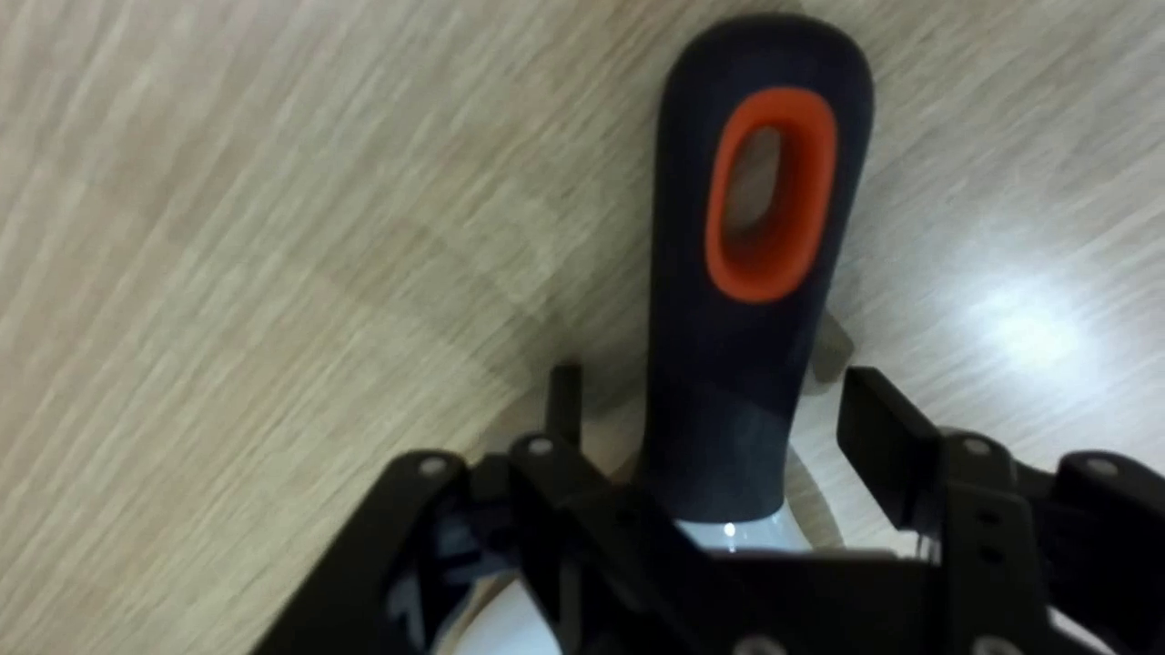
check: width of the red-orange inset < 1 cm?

No

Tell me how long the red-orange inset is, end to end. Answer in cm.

3.8 cm

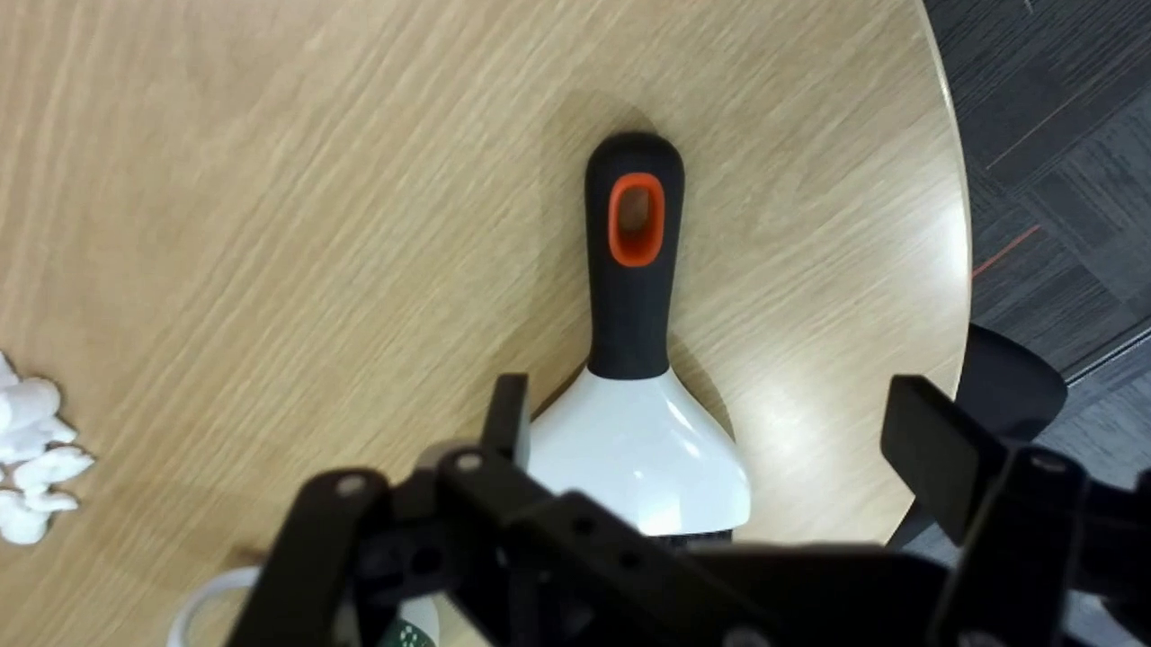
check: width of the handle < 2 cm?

No

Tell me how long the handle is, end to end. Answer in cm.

10.2 cm

